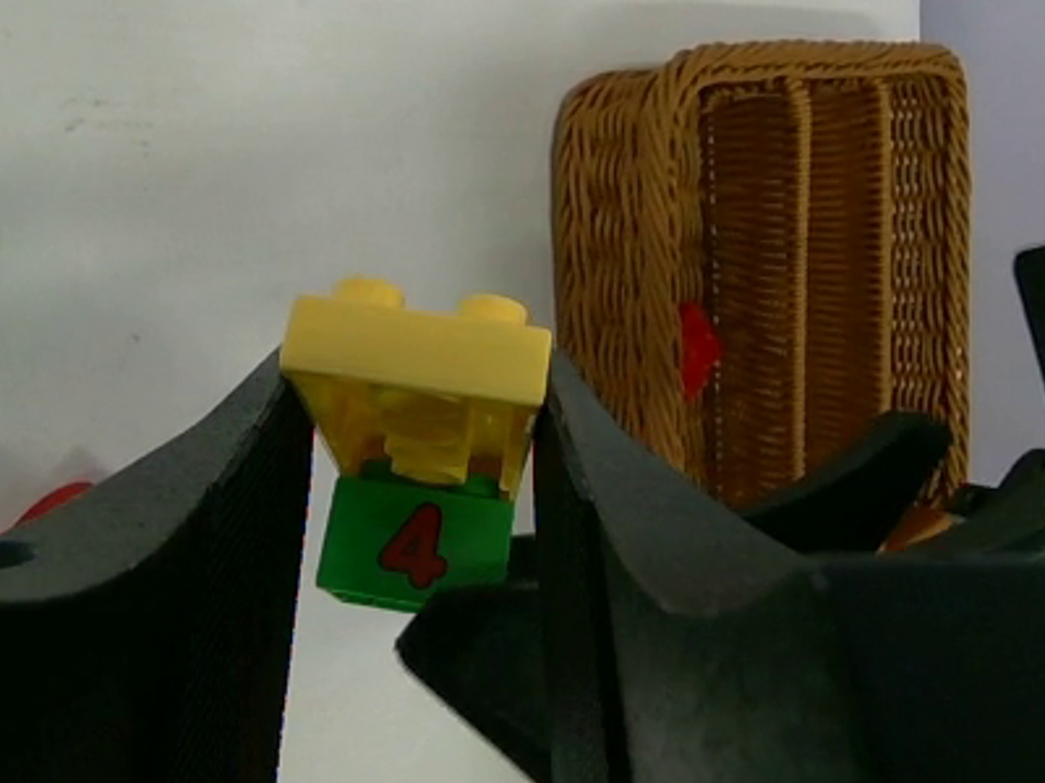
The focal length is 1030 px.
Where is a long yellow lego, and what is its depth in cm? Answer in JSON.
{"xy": [429, 392], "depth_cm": 12.2}
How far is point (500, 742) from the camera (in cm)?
14.9
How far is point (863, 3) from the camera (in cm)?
60.9
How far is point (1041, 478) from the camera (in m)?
0.155
